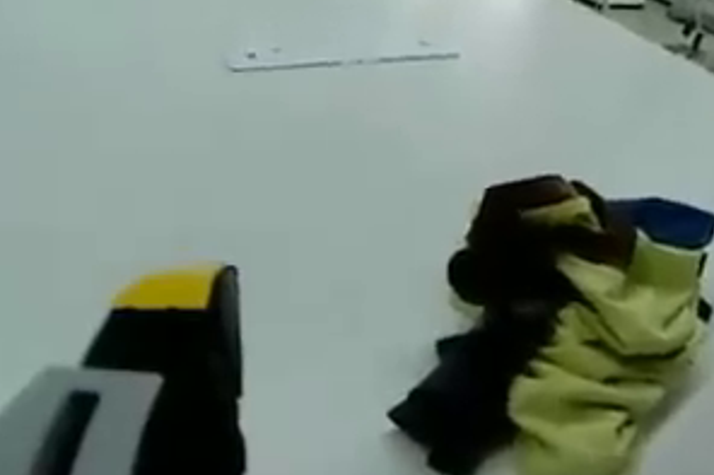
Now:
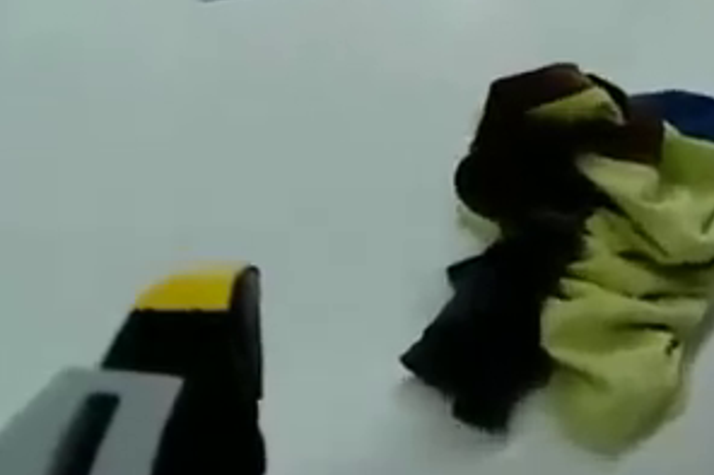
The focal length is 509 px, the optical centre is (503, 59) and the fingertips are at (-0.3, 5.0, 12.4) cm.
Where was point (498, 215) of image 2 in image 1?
[482, 303]
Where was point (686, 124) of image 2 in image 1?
[658, 231]
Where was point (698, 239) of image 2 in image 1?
[656, 335]
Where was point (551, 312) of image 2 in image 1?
[519, 387]
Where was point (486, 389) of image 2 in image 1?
[457, 446]
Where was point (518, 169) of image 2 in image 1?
[504, 264]
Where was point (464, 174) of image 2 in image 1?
[456, 265]
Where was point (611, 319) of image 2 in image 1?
[570, 397]
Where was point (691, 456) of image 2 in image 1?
out of view
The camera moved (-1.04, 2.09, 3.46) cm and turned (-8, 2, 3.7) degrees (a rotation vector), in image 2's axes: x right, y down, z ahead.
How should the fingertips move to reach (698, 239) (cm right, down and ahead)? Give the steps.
In image 1: (656, 335)
Lens distortion: too large to triangulate
Estimated depth ≈ 20.9 cm
Right of the camera ≈ 8.9 cm
Down from the camera ≈ 8.2 cm
From the fingertips = (right, down, depth) - fingertips = (8.9, 8.2, 20.9) - (-0.3, 5.0, 12.4) = (9.2, 3.2, 8.5) cm
If I closed now, would that point be between the fingertips? no
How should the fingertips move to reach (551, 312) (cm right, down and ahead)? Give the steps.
In image 1: (519, 387)
Lens distortion: too large to triangulate
Estimated depth ≈ 19.1 cm
Right of the camera ≈ 2.0 cm
Down from the camera ≈ 10.4 cm
From the fingertips = (right, down, depth) - fingertips = (2.0, 10.4, 19.1) - (-0.3, 5.0, 12.4) = (2.3, 5.4, 6.7) cm
If I closed now, would that point be between the fingertips? no
